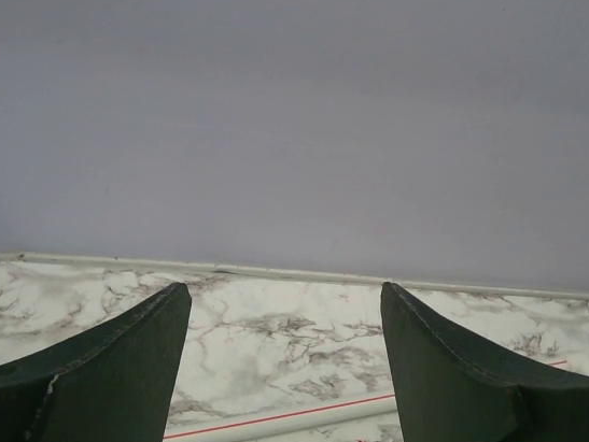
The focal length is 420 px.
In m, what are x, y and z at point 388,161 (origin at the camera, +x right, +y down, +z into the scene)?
(0.111, -0.070, 0.500)

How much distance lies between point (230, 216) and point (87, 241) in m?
0.211

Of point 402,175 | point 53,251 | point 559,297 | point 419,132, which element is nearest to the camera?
point 419,132

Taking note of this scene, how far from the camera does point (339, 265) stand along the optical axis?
64.1cm

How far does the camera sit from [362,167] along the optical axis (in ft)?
1.661

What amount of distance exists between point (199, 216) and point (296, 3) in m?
0.292

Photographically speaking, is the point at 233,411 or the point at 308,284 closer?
the point at 233,411

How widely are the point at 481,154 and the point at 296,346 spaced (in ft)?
1.095

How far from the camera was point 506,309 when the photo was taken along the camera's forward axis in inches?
25.71

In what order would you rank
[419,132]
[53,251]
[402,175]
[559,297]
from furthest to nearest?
[559,297], [53,251], [402,175], [419,132]

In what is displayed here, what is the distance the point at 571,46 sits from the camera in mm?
404

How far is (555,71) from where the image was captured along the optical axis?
421 mm

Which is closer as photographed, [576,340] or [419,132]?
[419,132]

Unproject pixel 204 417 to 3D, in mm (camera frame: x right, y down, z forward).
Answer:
(-103, 225, 472)

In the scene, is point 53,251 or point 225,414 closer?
point 225,414

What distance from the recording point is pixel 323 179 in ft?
1.700

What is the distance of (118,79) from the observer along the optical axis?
0.423m

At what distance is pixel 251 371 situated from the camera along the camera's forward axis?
20.44 inches

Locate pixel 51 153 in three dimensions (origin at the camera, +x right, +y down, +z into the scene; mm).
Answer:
(-278, -77, 487)

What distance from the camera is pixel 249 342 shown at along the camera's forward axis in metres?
0.548

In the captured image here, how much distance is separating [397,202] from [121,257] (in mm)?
400

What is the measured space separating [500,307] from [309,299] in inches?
12.15

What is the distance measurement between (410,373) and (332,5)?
0.353 metres
